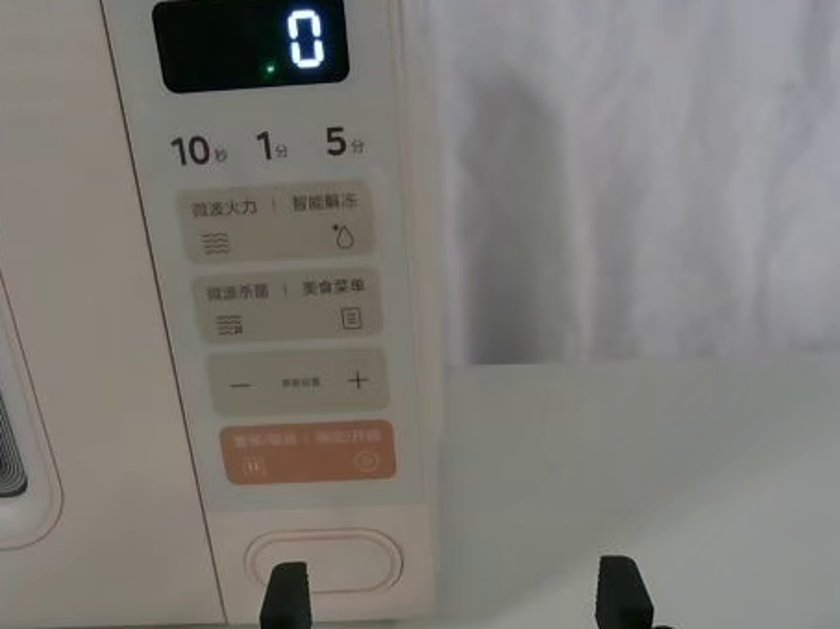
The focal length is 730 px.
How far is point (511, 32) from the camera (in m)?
0.52
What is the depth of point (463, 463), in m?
0.40
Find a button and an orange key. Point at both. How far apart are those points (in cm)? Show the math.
Button: at (321, 561), depth ≈ 26.6 cm
Orange key: at (309, 450), depth ≈ 24.8 cm
Difference across the image ≈ 4.4 cm
Depth difference = 26.6 - 24.8 = 1.8 cm
Total distance = sqrt(difference across the image^2 + depth difference^2) = sqrt(4.4^2 + 1.8^2) = 4.8 cm
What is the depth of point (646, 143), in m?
0.55
